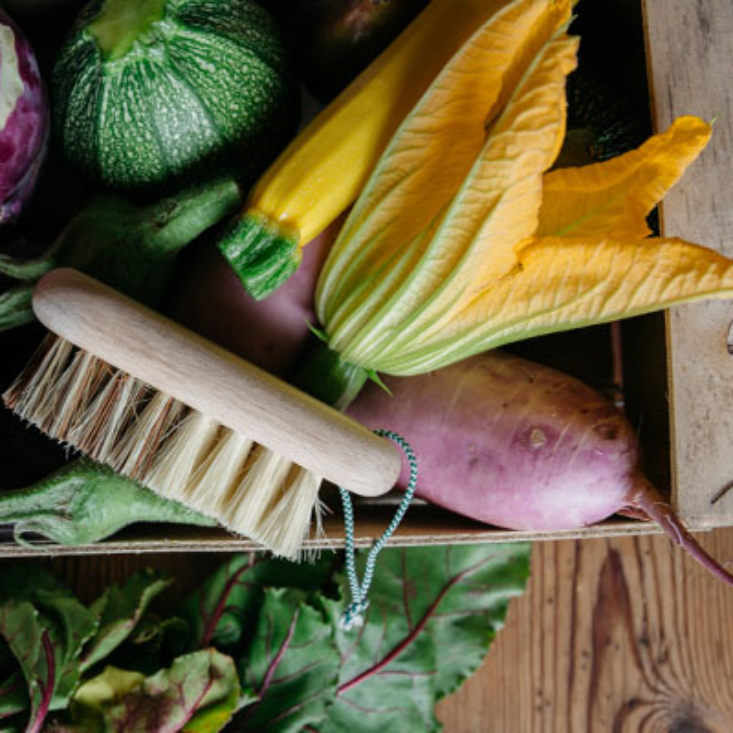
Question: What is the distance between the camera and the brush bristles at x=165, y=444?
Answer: The camera is 39.7 centimeters from the brush bristles at x=165, y=444.

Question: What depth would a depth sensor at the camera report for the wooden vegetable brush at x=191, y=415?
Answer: Depth: 39.3 centimeters.

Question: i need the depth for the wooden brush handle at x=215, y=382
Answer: Around 36.9 centimeters.

